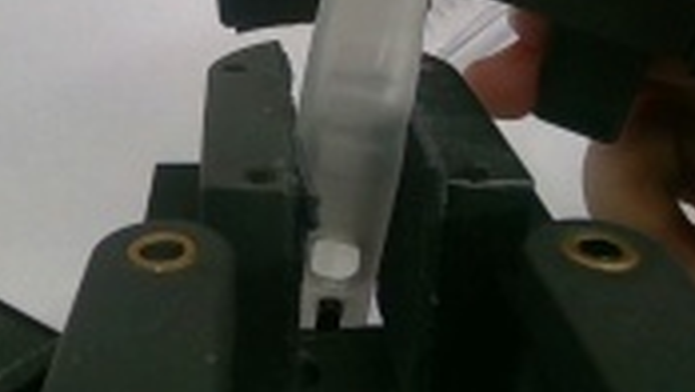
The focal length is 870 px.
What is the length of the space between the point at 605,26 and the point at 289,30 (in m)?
0.168

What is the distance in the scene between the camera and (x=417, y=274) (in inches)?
3.42

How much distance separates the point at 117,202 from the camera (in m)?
0.244

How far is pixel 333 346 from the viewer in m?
0.093

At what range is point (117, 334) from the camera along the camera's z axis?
0.064 metres

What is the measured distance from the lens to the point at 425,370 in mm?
86

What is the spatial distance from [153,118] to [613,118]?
142 millimetres

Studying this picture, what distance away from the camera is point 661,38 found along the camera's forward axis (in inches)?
5.98

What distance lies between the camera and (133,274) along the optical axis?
0.231 feet

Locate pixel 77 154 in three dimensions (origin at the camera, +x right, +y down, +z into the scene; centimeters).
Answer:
(-7.8, -1.2, 24.3)

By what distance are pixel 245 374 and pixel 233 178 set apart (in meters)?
0.019

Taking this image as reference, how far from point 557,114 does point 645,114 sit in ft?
0.066

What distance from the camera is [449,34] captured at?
0.341m

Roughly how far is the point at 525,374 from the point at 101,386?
4.0 centimetres

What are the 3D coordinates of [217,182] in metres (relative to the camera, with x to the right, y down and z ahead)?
(-0.012, -0.001, 0.079)

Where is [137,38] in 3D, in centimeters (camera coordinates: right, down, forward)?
(-6.7, -5.0, 26.9)

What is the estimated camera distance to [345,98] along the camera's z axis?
0.083 metres
